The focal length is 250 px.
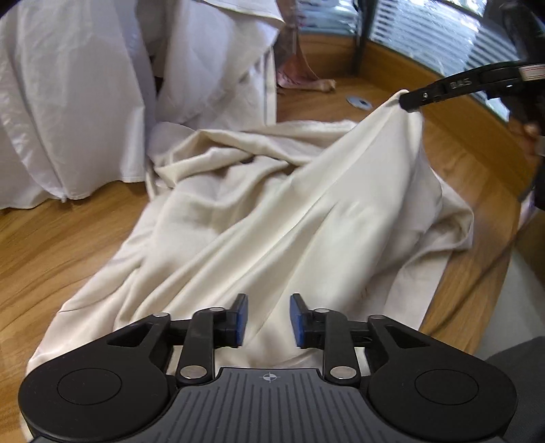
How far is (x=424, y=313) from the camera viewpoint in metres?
0.23

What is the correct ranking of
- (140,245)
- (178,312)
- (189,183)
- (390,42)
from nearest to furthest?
(178,312), (140,245), (189,183), (390,42)

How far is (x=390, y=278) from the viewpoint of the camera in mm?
242

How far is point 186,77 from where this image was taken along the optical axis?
31.3 cm

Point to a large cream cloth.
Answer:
(273, 211)

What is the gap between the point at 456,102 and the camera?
1.438ft

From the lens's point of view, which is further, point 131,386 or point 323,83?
point 323,83

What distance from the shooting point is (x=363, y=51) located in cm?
58.5

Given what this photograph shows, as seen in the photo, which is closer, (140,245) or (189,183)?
(140,245)

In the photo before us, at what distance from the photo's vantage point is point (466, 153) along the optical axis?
0.47 meters

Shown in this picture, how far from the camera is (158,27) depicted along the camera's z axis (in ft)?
0.85

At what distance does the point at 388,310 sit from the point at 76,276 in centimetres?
33.6

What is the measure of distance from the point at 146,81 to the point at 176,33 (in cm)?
8.8

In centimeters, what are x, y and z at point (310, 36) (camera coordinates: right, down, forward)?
(10.2, -47.9, 47.7)

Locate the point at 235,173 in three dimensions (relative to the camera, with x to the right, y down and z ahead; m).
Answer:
(-0.041, -0.070, 0.299)

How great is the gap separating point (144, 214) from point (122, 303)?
10.6 centimetres

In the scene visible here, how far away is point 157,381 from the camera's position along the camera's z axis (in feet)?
0.17

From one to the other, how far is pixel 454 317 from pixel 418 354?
255 mm

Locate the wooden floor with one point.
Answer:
(51, 245)
